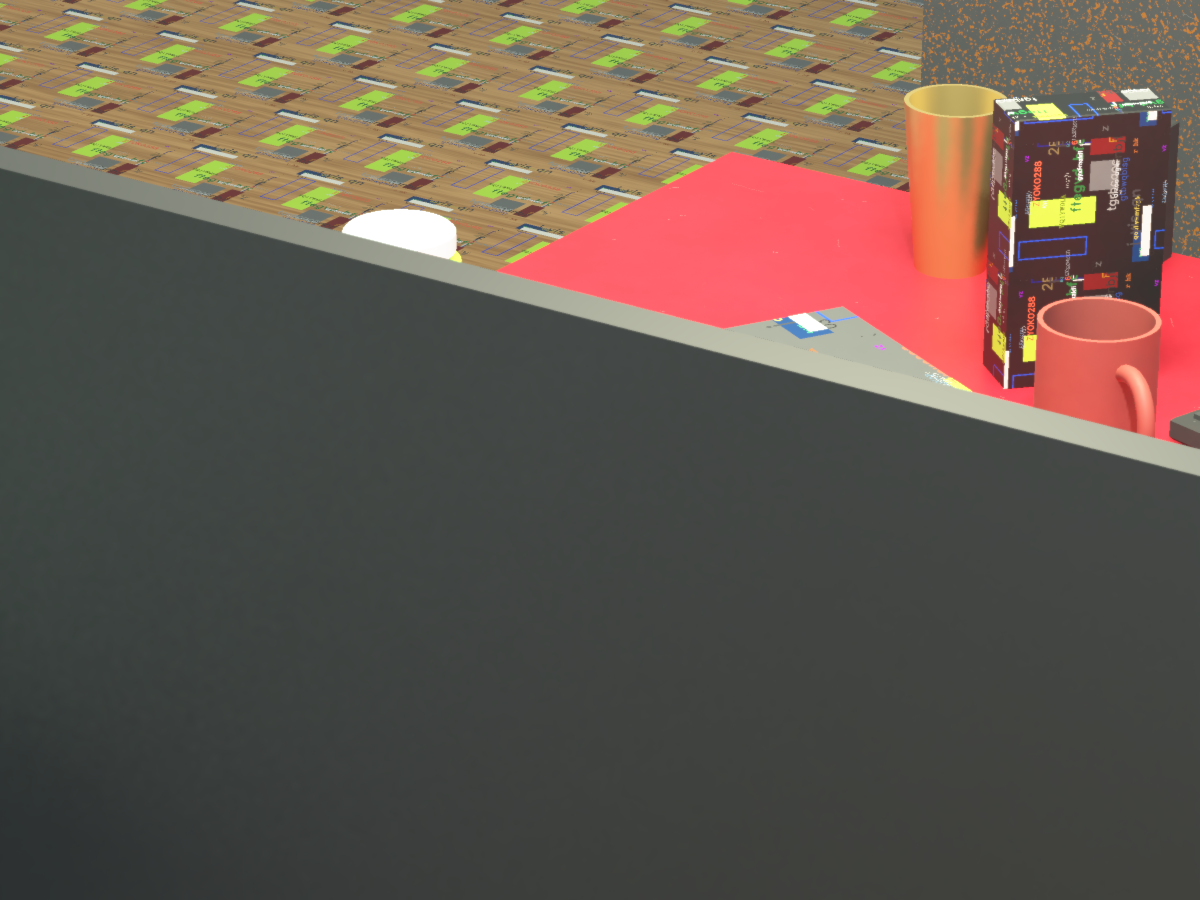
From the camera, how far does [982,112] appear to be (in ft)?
9.265

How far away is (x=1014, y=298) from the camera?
2632 mm

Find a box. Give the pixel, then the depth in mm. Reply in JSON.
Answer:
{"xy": [1071, 212], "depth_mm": 2619}

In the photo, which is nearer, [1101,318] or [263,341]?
[263,341]

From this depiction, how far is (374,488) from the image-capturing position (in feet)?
5.575

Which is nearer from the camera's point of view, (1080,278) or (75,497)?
(75,497)

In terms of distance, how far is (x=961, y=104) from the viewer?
9.281 feet

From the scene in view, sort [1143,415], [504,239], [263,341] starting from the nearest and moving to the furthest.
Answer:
1. [263,341]
2. [1143,415]
3. [504,239]

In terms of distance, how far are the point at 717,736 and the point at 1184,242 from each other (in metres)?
1.601

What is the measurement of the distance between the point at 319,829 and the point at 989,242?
982 mm

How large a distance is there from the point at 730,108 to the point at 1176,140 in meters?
2.823

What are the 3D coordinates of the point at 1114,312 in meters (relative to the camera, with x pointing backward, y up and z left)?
(-2.520, 0.077, -0.288)

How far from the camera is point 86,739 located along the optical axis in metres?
1.836

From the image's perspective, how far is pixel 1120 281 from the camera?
8.677 ft

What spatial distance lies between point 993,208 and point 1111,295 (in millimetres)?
87

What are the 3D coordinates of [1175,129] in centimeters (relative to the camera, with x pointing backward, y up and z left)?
(-281.9, 20.1, -36.1)

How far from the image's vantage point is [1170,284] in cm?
281.4

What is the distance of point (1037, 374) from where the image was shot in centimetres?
249.6
